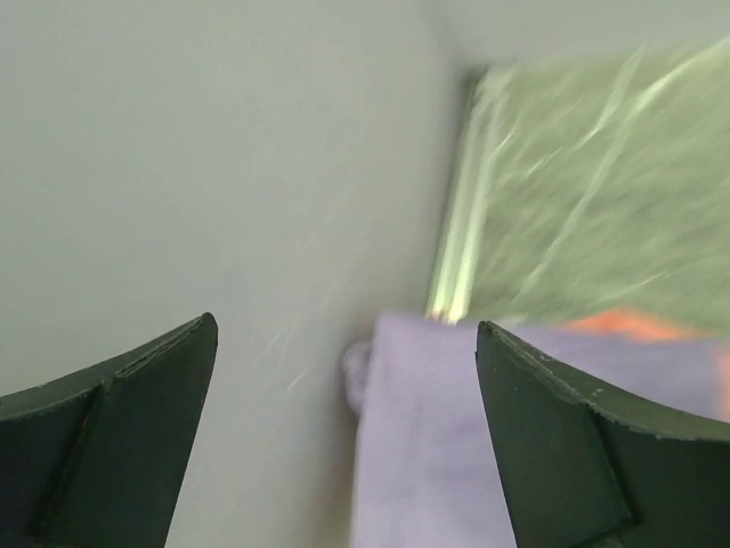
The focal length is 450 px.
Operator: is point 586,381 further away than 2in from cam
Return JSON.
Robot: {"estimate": true}
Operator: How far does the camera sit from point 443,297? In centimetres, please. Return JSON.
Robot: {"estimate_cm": 45.8}
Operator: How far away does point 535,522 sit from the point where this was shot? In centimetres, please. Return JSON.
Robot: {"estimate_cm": 9.8}
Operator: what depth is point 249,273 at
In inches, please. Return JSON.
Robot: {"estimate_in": 10.3}
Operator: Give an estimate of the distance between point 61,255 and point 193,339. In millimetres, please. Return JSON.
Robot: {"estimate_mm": 89}
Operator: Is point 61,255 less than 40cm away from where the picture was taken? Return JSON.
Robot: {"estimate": true}
